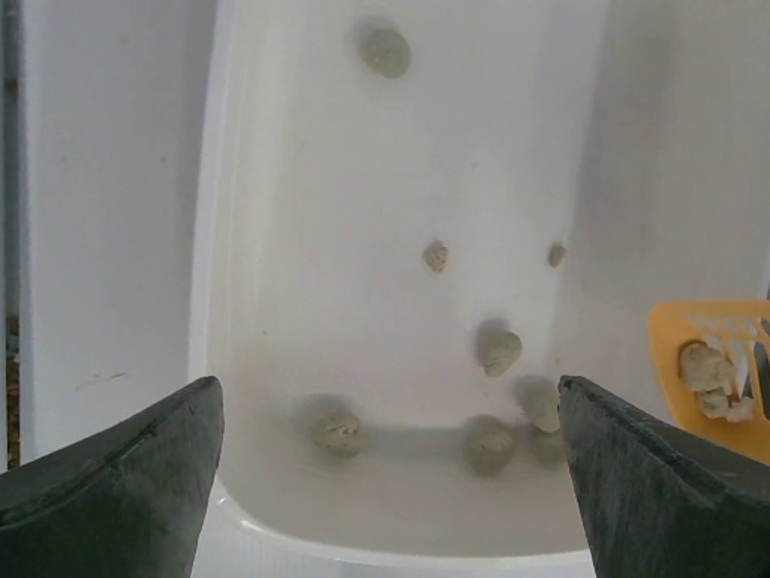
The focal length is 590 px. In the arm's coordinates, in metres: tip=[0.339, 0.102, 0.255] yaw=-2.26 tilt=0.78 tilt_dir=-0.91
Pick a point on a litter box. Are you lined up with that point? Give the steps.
Litter box: pixel (598, 107)
Where the gripper would land, going straight down: (317, 304)
Gap right in the picture ≈ 0.197 m
Gap up in the picture ≈ 0.134 m
Picture right, in the arm's axes = (cos(yaw), sin(yaw)) = (cos(-2.26), sin(-2.26)) = (-0.636, -0.772)
Picture up, in the arm's axes = (-sin(yaw), cos(yaw)) = (0.772, -0.636)
Move = gap right × picture right + gap up × picture up = 0.197 × (-0.636, -0.772) + 0.134 × (0.772, -0.636) = (-0.022, -0.237) m
New position = tip + move = (0.339, 0.102) + (-0.022, -0.237) = (0.317, -0.135) m
Distance to move = √((-0.022)² + (-0.237)²) = 0.238 m
Lined up (within 0.02 m)? 0.238 ≥ 0.02, so no
